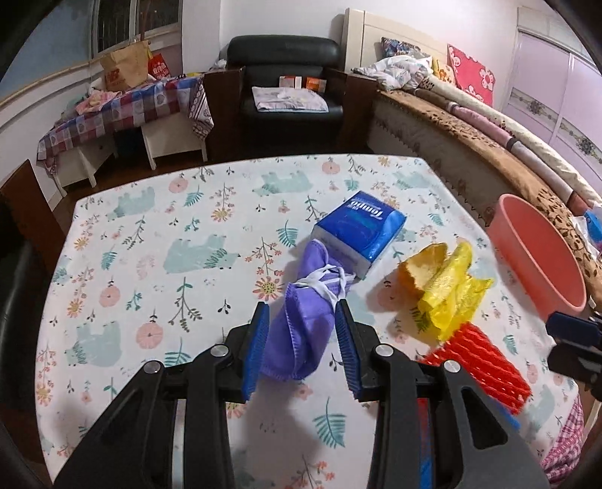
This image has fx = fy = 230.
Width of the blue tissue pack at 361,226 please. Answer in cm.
approximately 5.0 centimetres
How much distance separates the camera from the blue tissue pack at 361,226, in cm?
approximately 17.5 centimetres
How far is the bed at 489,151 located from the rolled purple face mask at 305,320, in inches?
approximately 32.3 inches
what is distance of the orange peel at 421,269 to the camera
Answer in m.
approximately 0.152 metres
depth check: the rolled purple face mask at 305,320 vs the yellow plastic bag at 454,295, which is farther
the yellow plastic bag
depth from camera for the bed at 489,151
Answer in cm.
approximately 52.3 centimetres
